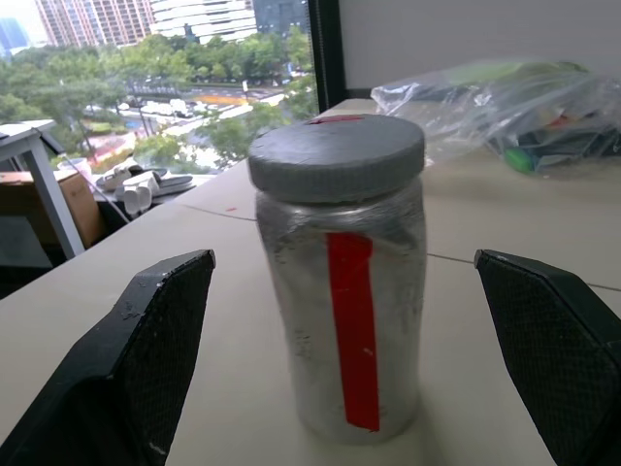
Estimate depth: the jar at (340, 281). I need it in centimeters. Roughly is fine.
The camera is 10 cm from the jar at (340, 281).

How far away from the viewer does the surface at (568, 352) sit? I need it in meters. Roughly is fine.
The surface at (568, 352) sits about 0.06 m away.

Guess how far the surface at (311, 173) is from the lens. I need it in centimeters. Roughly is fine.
Somewhere near 9 cm.

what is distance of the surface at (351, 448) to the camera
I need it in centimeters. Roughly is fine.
The surface at (351, 448) sits about 14 cm away.

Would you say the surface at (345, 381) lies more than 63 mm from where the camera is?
yes

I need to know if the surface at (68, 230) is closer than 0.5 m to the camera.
no

